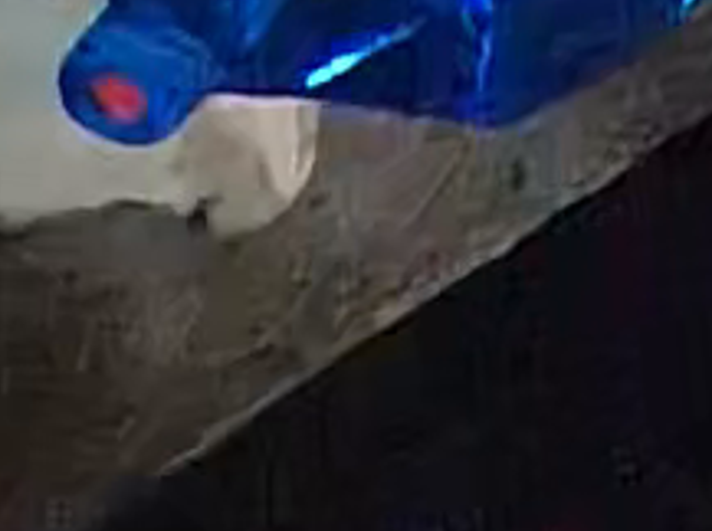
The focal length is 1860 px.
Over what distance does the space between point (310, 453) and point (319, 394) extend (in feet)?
0.133

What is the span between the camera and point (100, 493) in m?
1.224

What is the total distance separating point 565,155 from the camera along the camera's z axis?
1.161 meters

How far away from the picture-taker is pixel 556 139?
3.738 ft

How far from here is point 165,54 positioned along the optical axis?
0.522 meters

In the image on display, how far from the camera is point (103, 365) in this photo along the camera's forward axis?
4.062 ft

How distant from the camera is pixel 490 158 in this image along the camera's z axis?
1.154 m

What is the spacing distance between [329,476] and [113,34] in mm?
749

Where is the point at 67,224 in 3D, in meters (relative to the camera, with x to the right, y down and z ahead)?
(-0.182, -0.026, 1.164)

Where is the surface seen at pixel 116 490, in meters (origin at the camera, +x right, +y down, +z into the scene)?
(-0.159, 0.149, 1.235)

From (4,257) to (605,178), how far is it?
0.390m

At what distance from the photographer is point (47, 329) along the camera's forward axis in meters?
1.218

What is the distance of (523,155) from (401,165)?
0.247 feet

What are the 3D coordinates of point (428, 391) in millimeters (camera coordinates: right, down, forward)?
(47, 82, 1227)

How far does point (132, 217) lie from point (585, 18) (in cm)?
63.5

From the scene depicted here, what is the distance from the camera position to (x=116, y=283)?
118.4cm

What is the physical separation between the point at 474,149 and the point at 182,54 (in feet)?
2.124

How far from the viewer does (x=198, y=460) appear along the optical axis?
125.2cm
